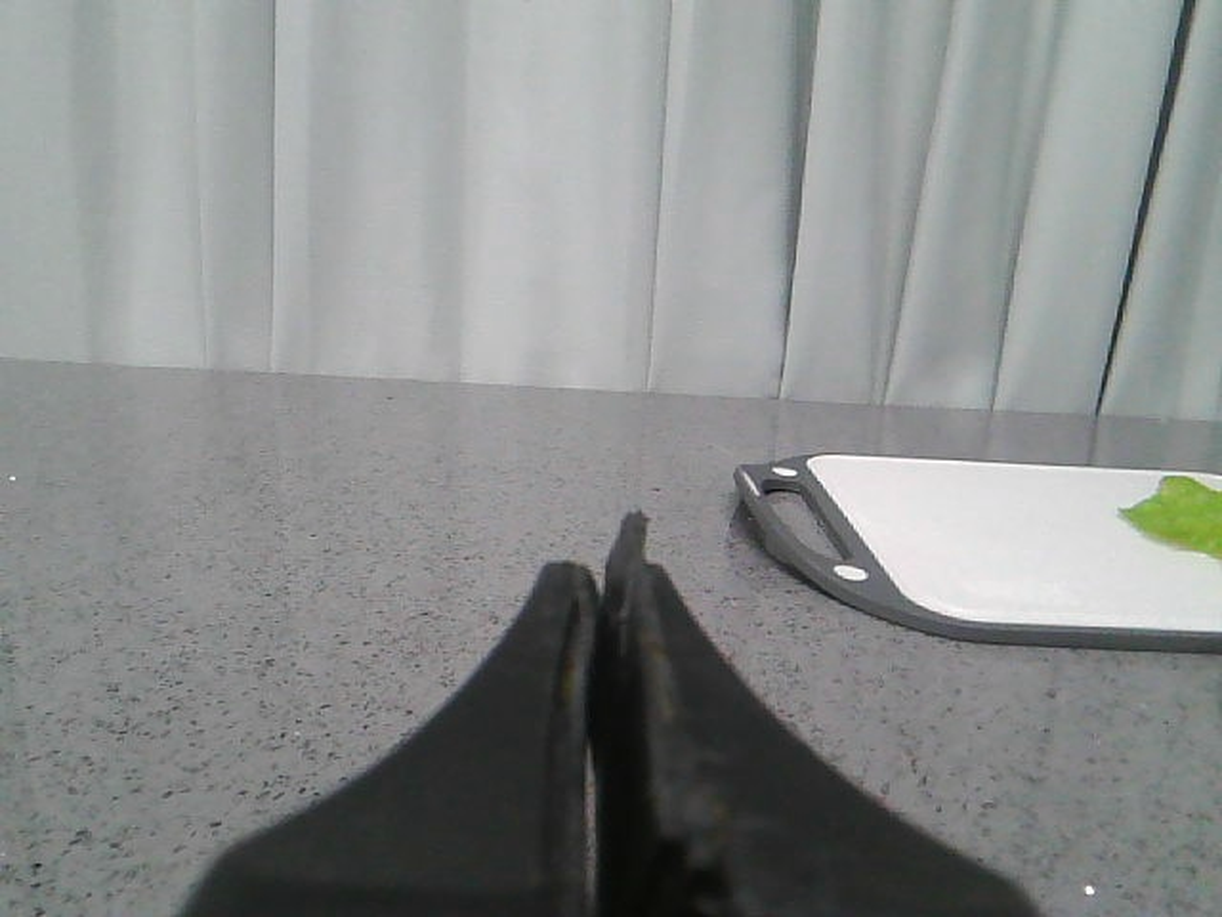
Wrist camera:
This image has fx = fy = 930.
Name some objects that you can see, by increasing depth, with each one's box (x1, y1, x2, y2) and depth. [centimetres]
- white cutting board: [808, 455, 1222, 632], 48.8 cm
- green leafy vegetable: [1121, 476, 1222, 560], 52.2 cm
- white curtain: [0, 0, 1222, 418], 77.4 cm

